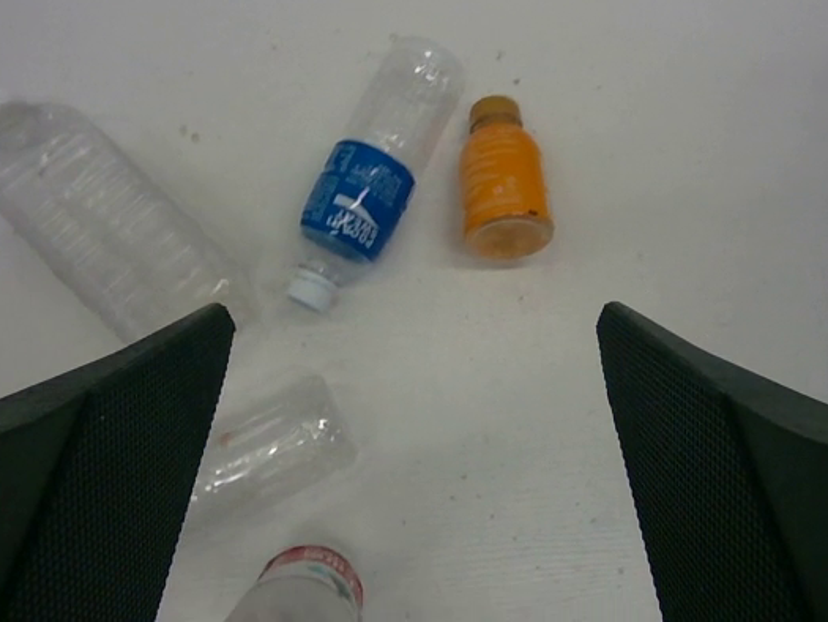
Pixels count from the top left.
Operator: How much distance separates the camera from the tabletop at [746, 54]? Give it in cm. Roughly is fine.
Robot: Depth: 54 centimetres.
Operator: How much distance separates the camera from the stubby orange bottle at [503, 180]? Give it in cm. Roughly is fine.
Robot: Depth: 41 centimetres.
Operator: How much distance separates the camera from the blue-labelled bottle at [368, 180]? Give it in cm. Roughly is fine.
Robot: Depth: 41 centimetres.
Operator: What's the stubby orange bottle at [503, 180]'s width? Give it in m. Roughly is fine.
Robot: Approximately 0.06 metres.
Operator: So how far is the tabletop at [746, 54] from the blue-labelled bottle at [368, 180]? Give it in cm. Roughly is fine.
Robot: It comes to 37 centimetres.
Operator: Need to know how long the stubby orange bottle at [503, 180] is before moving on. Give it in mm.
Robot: About 125 millimetres.
